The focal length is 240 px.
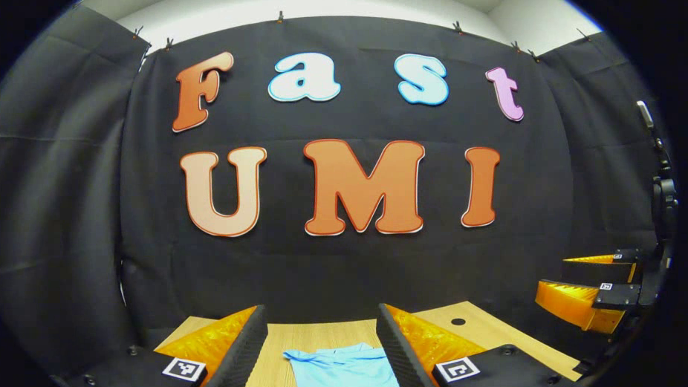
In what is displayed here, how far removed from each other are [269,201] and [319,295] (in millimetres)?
419

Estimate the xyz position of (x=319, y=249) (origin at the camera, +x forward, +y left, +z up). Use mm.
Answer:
(783, 80, -218)

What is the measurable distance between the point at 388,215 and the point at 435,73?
745mm

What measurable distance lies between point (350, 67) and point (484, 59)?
0.81 m

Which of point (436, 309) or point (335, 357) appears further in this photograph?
point (436, 309)

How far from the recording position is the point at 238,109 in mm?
788

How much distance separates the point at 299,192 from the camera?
783mm

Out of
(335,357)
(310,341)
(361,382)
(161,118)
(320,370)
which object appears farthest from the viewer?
(161,118)

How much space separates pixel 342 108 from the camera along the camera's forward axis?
0.82 metres

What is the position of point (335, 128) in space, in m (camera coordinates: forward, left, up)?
(0.812, 0.027, 0.263)

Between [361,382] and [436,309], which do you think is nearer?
[361,382]

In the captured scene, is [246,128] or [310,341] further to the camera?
[246,128]

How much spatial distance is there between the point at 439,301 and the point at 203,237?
959 mm

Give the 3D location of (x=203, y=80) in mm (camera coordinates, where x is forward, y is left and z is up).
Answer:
(806, 598, 583)

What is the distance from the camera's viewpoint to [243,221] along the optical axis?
0.76 metres

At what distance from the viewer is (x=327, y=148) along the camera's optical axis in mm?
791

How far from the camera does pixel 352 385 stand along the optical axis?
39.6 cm

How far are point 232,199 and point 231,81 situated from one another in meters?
0.56

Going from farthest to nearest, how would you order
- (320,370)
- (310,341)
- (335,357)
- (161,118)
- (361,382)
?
(161,118)
(310,341)
(335,357)
(320,370)
(361,382)

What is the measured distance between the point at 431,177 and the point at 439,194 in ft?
0.24

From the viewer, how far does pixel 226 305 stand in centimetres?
72.9

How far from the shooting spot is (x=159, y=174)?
741mm

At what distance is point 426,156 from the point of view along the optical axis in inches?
32.82
